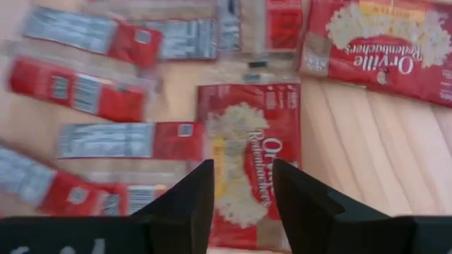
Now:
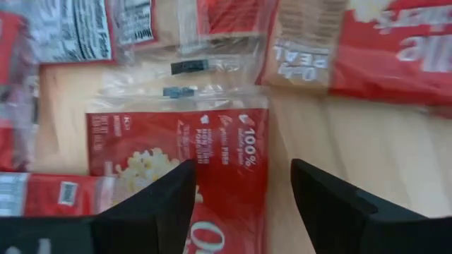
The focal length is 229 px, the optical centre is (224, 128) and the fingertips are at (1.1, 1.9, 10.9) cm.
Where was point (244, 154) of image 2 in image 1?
[290, 103]
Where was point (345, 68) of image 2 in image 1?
[333, 67]
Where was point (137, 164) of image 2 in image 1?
[231, 112]
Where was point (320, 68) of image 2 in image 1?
[323, 66]
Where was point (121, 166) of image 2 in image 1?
[219, 114]
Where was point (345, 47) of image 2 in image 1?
[332, 58]
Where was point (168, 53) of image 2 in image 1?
[247, 57]
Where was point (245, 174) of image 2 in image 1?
[291, 112]
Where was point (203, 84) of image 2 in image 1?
[265, 73]
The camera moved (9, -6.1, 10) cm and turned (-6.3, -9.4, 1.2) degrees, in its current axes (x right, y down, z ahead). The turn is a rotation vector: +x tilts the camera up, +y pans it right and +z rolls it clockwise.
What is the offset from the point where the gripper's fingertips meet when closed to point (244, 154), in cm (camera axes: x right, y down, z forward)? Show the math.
In image 1: (290, 103)
Lens distortion: small
Corrected for the turn = (290, 103) rotated by (6.3, 9.4, -1.2) degrees = (334, 73)
Disparity in x = 334 - 244 = 90 px
Pixels from centre = 334 - 224 = 110 px
Depth = (focal length × move right - pixels from centre × move ahead) / disparity = (229 × 9 - 110 × 10) / 90 = (2061 - 1100) / 90 = 961 / 90 = 10.7 cm
Right of the camera = (x - centre x) × depth / focal length = (244 - 224) × 10.7 / 229 = 0.9 cm
Down from the camera = (y - centre y) × depth / focal length = (154 - 128) × 10.7 / 229 = 1.2 cm
Offset = (right, down, depth) - fingertips = (0.9, 1.2, 10.7) - (1.1, 1.9, 10.9) = (-0.2, -0.7, -0.2) cm
Between the fingers? yes
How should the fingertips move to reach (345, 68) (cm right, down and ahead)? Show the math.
In image 1: (333, 67)
Lens distortion: small
Corrected for the turn = (333, 67) rotated by (6.3, 9.4, -1.2) degrees = (387, 28)
Disparity in x = 387 - 345 = 42 px
Pixels from centre = 387 - 224 = 163 px
Depth = (focal length × move right - pixels from centre × move ahead) / disparity = (229 × 9 - 163 × 10) / 42 = (2061 - 1630) / 42 = 431 / 42 = 10.3 cm
Right of the camera = (x - centre x) × depth / focal length = (345 - 224) × 10.3 / 229 = 5.4 cm
Down from the camera = (y - centre y) × depth / focal length = (68 - 128) × 10.3 / 229 = -2.7 cm
Offset = (right, down, depth) - fingertips = (5.4, -2.7, 10.3) - (1.1, 1.9, 10.9) = (4.3, -4.6, -0.6) cm
Between the fingers? no
